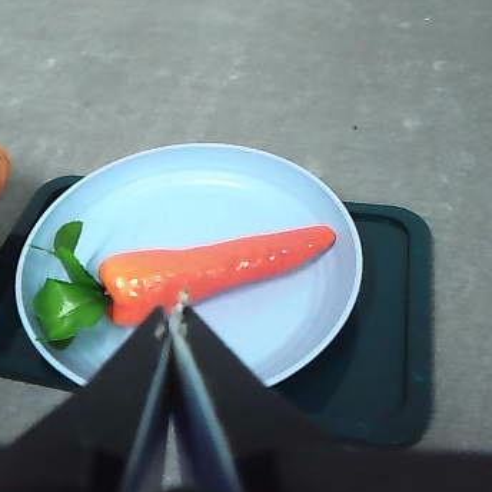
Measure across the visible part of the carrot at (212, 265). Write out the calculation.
Physical size: about 13.7 cm
Edges: (108, 293), (335, 234)
Apparent size = sqrt((335 - 108)^2 + (293 - 234)^2) = 235 px
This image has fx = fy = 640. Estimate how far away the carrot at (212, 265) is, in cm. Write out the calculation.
Depth = focal length * physical size / apparent size = 640 * 13.7 / 235 = 37.3 cm
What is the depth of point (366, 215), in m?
0.412
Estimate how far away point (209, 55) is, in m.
0.591
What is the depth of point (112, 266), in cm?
34.9
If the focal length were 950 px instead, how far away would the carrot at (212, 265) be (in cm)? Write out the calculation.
Depth = focal length * physical size / apparent size = 950 * 13.7 / 235 = 55.4 cm
